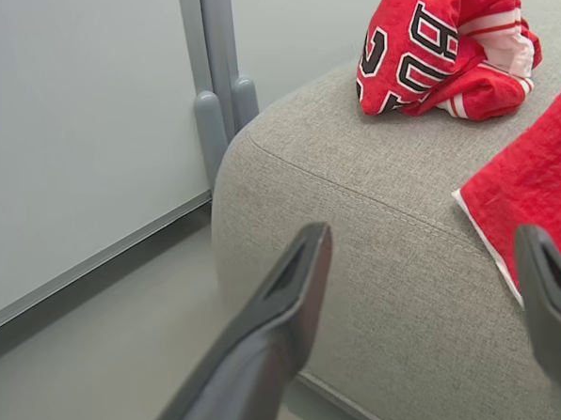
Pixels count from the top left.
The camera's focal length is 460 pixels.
Which is the far one, the surface at (544, 251) or the surface at (104, 108)?
(A) the surface at (104, 108)
(B) the surface at (544, 251)
(A) the surface at (104, 108)
Which is the far one, the surface at (166, 58) or the surface at (342, 267)?
(A) the surface at (342, 267)
(B) the surface at (166, 58)
(B) the surface at (166, 58)
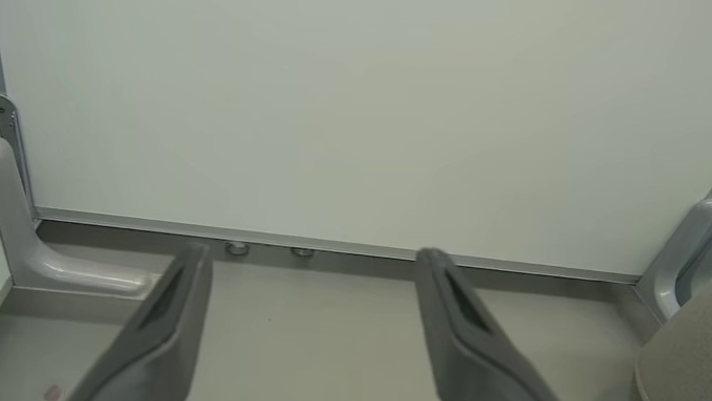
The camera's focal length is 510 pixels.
Which is the far one, the surface at (13, 51) or the surface at (652, 216)?
(A) the surface at (13, 51)
(B) the surface at (652, 216)
(B) the surface at (652, 216)
Which is the far one, the surface at (557, 265) or the surface at (232, 146)?
(A) the surface at (557, 265)
(B) the surface at (232, 146)
(A) the surface at (557, 265)
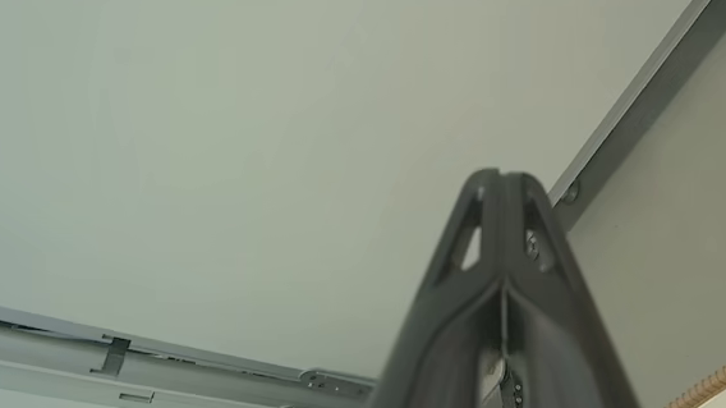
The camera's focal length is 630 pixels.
Which is the far one, the surface at (297, 122) or the surface at (253, 246)?
(A) the surface at (253, 246)
(B) the surface at (297, 122)
(A) the surface at (253, 246)
Which is the far one, the surface at (575, 50) or the surface at (421, 170)?
(A) the surface at (421, 170)
(B) the surface at (575, 50)
(A) the surface at (421, 170)
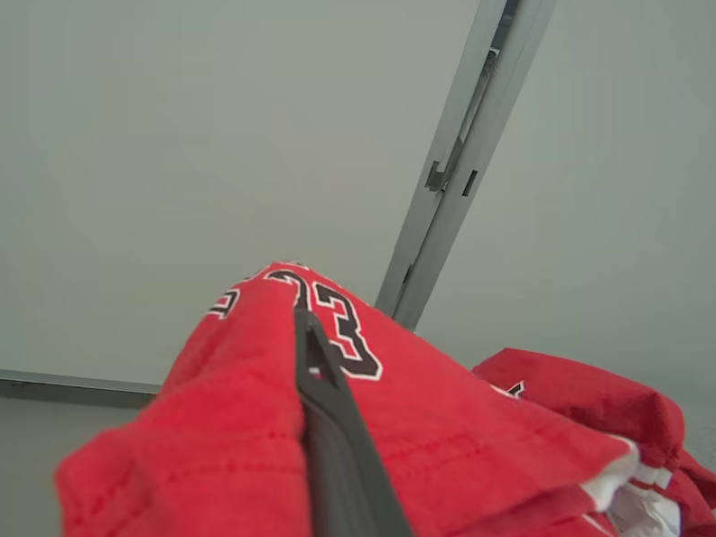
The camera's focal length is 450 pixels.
Which is the far one, the surface at (169, 63) or the surface at (254, 174)?
(A) the surface at (169, 63)
(B) the surface at (254, 174)
(B) the surface at (254, 174)
Which is the far one, the surface at (37, 7) or the surface at (321, 232)?
(A) the surface at (321, 232)
(B) the surface at (37, 7)
(A) the surface at (321, 232)
